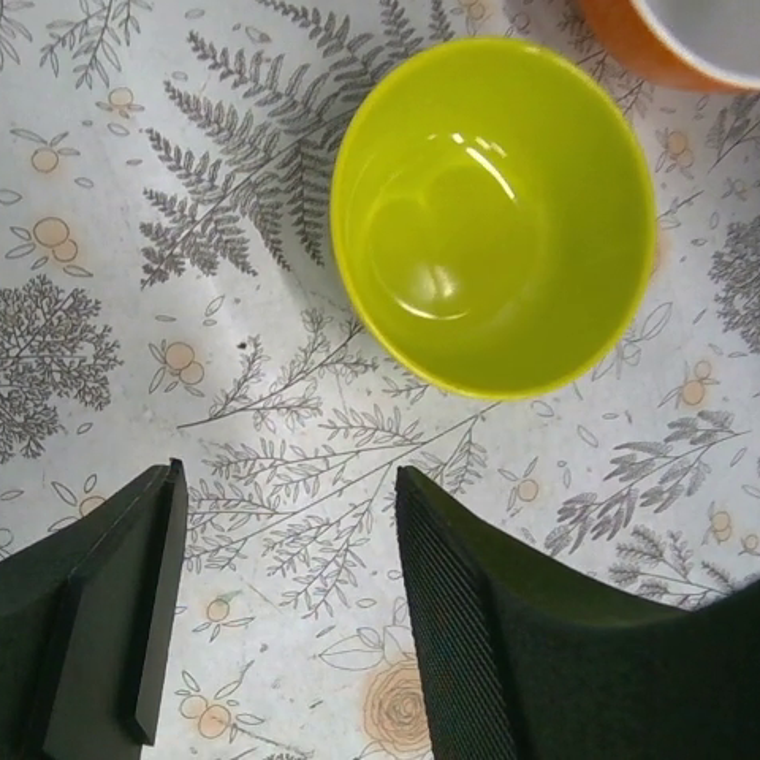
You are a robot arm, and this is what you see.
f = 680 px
Moving left or right — which one takes the gripper toward the yellow-green bowl at (496, 217)?
1. right 2. left
Answer:
1
Will moving the gripper forward by 21 cm overshoot the yellow-green bowl at (496, 217) at the fingertips?
1. No 2. Yes
Answer:
2
